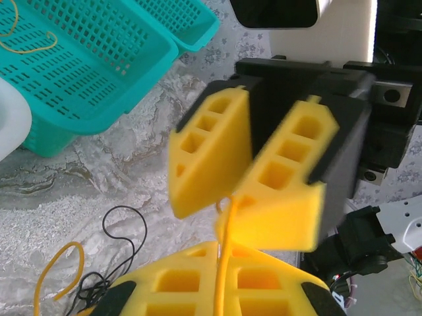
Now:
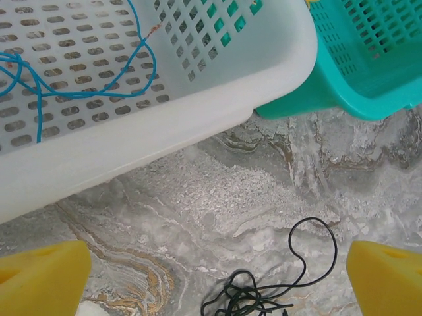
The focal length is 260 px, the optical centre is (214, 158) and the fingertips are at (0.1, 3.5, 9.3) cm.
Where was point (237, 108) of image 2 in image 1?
out of view
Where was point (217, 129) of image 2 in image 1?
out of view
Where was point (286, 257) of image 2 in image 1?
[120, 245]
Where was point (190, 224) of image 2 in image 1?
[19, 271]
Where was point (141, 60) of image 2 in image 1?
out of view
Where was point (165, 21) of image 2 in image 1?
out of view
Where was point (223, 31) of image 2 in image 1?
out of view
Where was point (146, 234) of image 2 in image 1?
out of view
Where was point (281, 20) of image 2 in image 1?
out of view
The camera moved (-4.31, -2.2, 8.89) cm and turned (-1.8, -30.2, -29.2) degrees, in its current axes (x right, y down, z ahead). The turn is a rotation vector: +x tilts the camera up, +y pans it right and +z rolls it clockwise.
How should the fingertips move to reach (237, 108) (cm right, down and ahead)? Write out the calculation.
Match in image 1: out of view, so can't triangulate
Estimated depth ≈ 9.9 cm
Right of the camera = (x − centre x) × depth / focal length = (237 − 214) × 9.9 / 260 = 0.9 cm
Down from the camera = (y − centre y) × depth / focal length = (108 − 158) × 9.9 / 260 = -1.9 cm
From the fingertips = (right, down, depth) − fingertips = (0.9, -1.9, 9.9) − (0.1, 3.5, 9.3) = (0.8, -5.4, 0.6) cm
Between the fingers? no
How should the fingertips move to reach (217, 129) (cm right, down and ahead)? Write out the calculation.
Match in image 1: out of view, so can't triangulate
Estimated depth ≈ 9.5 cm
Right of the camera = (x − centre x) × depth / focal length = (217 − 214) × 9.5 / 260 = 0.1 cm
Down from the camera = (y − centre y) × depth / focal length = (129 − 158) × 9.5 / 260 = -1.1 cm
From the fingertips = (right, down, depth) − fingertips = (0.1, -1.1, 9.5) − (0.1, 3.5, 9.3) = (0.0, -4.6, 0.2) cm
Between the fingers? no
